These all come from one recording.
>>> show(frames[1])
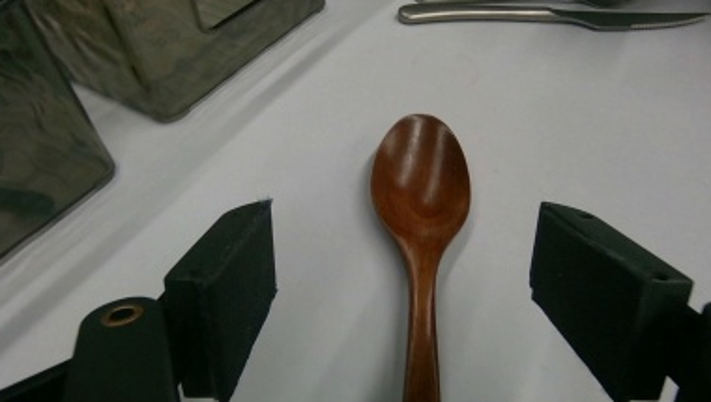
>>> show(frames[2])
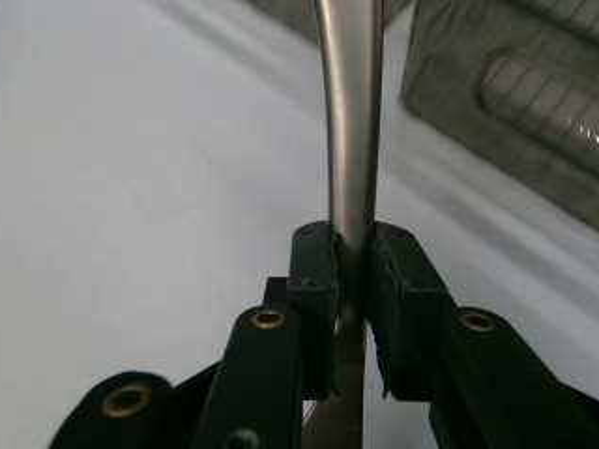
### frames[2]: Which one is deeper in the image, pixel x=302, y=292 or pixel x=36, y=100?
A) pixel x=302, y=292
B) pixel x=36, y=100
B

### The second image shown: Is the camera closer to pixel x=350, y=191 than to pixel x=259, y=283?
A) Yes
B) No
A

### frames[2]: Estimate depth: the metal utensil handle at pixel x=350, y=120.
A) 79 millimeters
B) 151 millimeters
A

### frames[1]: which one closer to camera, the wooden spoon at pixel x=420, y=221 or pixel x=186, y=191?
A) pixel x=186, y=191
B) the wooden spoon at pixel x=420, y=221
B

